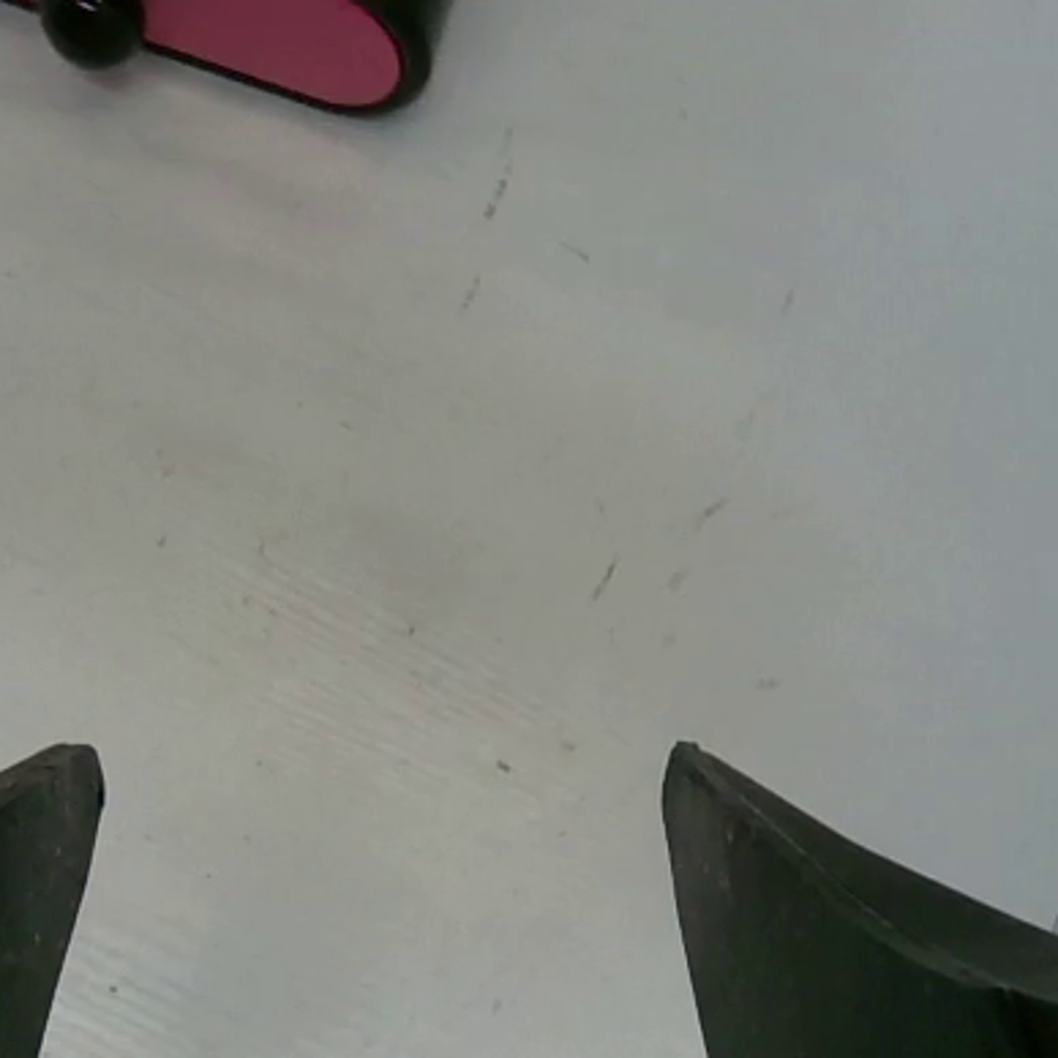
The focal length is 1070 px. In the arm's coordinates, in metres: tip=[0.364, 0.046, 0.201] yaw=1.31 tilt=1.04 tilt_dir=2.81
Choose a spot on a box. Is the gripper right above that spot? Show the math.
Box: at (252, 28)
Going straight down, the gripper lands at: (326, 793)
Error right in the picture ≈ -0.029 m
Error up in the picture ≈ 0.222 m
Picture right, in the arm's axes = (cos(yaw), sin(yaw)) = (cos(1.31), sin(1.31)) = (0.258, 0.966)
Picture up, in the arm's axes = (-sin(yaw), cos(yaw)) = (-0.966, 0.258)
Move = error right × picture right + error up × picture up = -0.029 × (0.258, 0.966) + 0.222 × (-0.966, 0.258) = (-0.222, 0.029) m
Target = tip + move = (0.364, 0.046) + (-0.222, 0.029) = (0.142, 0.075) m
Distance to move = √((-0.222)² + 0.029²) = 0.224 m
Lined up (within 0.02 m)? 0.224 ≥ 0.02, so no
